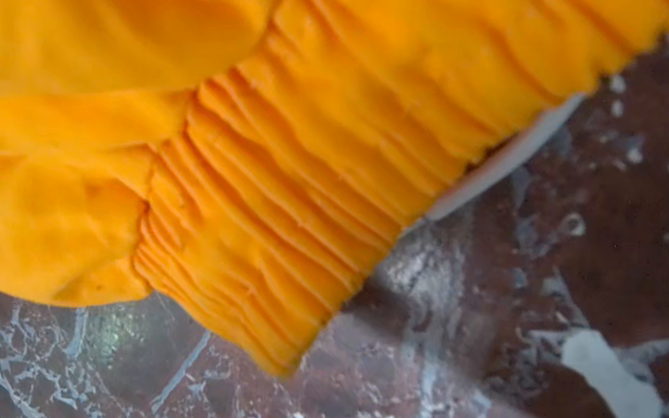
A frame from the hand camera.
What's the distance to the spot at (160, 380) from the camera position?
6.4 inches
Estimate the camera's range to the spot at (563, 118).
3.9 inches
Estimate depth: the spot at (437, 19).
2.9 inches
